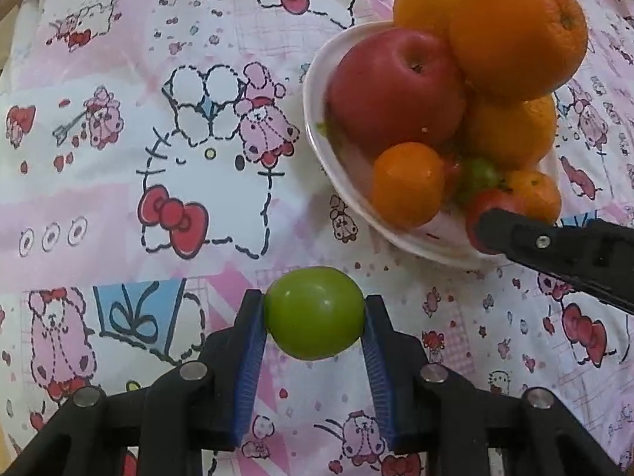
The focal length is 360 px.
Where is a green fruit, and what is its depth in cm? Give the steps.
Pixel: (312, 313)
Endpoints: (312, 266), (316, 359)
Apparent size = √((316 - 312)² + (359 - 266)²) = 93 px
Physical size ≈ 3.2 cm
Depth = focal length × physical size / apparent size = 360 × 3.2 / 93 = 12.4 cm
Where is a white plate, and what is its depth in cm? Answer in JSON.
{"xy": [319, 141], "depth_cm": 20.1}
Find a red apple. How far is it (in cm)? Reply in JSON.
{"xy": [395, 90], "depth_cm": 17.9}
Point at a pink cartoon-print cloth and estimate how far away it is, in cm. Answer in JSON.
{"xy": [191, 165], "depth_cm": 20.4}
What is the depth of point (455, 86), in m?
0.18
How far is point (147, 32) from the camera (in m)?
0.23
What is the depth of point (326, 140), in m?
0.21
